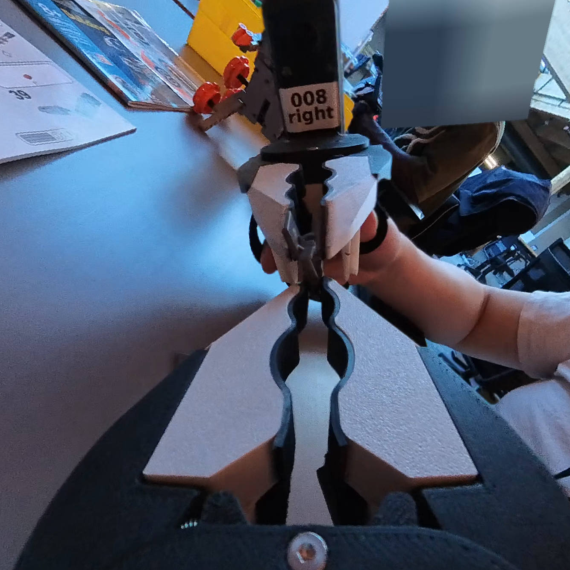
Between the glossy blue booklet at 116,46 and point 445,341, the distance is nineteen inches.
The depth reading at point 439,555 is two inches.
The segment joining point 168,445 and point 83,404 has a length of four inches.
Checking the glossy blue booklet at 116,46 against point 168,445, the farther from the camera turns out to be the glossy blue booklet at 116,46.
